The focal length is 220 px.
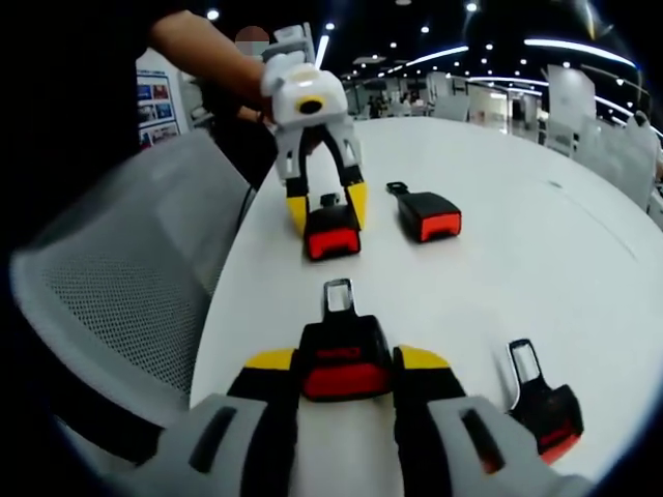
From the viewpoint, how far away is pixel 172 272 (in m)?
0.184

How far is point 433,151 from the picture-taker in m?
0.478

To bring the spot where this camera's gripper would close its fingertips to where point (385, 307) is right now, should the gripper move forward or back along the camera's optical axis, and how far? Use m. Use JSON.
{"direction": "forward", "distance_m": 0.027}

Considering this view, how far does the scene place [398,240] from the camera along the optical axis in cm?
21.2

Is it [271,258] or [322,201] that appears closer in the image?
[271,258]

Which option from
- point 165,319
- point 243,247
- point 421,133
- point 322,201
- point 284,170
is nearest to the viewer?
point 165,319

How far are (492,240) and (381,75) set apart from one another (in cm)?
652.9

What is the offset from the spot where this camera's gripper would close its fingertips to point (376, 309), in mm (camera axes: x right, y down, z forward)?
(23, -22, 28)

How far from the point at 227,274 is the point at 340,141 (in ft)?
0.628

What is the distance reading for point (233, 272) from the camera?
0.217 meters

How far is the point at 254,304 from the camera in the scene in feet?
0.576

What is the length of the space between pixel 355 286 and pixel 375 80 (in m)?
6.514

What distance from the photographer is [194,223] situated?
24.3cm

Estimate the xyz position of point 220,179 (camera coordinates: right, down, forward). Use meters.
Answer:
(-0.211, -0.131, 0.330)

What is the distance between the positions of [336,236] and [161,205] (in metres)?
0.214

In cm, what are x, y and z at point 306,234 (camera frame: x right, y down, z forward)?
(-3.0, -1.8, 19.9)

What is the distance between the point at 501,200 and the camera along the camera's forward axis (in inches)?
9.70

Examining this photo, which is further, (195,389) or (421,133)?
(421,133)

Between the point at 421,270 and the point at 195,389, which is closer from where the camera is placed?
the point at 195,389

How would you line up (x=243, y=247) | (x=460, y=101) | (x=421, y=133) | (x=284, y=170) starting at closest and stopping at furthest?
(x=284, y=170) → (x=243, y=247) → (x=421, y=133) → (x=460, y=101)

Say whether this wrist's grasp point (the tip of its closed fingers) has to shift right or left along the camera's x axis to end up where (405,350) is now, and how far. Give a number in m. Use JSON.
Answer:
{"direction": "right", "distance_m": 0.030}

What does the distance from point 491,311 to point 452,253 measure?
7.0 cm

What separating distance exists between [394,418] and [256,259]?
0.662 ft

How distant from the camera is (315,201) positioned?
322 mm

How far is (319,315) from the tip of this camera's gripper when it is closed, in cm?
4.0

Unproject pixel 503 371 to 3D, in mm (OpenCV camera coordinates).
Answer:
(102, 72, 91)

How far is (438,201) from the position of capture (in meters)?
0.205
